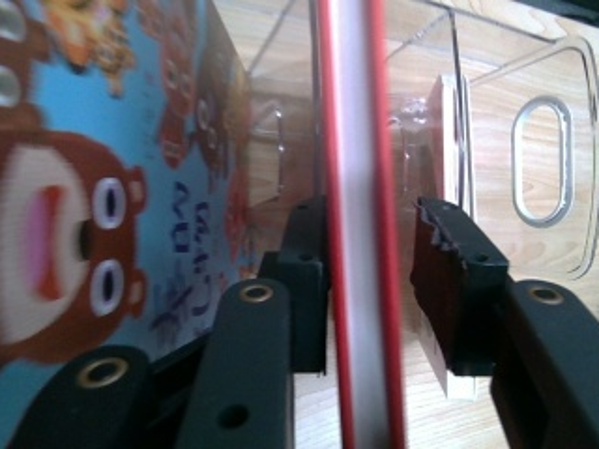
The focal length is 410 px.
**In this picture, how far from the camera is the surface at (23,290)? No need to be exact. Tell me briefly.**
Roughly 7 centimetres.

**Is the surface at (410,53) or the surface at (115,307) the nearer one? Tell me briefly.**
The surface at (115,307), I think.

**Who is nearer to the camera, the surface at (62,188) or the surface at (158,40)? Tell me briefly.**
The surface at (62,188), I think.

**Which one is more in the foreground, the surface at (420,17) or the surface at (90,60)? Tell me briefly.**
The nearer one is the surface at (90,60).

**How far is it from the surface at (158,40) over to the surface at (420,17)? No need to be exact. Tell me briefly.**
Close to 15 centimetres.

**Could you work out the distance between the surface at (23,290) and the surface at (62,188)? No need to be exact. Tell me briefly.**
Close to 2 centimetres.

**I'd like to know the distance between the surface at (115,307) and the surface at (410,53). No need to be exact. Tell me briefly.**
Close to 23 centimetres.

